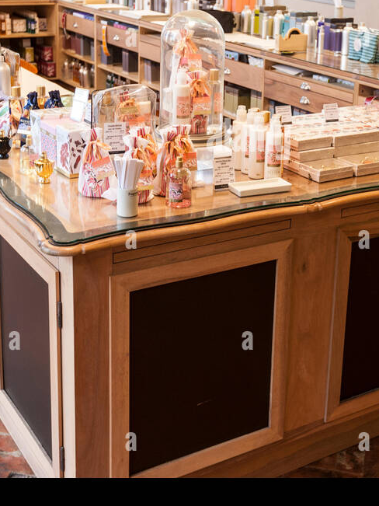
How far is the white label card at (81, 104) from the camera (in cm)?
319.7
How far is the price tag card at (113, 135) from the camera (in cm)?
299.2
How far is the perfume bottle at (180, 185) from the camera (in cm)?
268.8
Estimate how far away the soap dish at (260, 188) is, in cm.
283.2
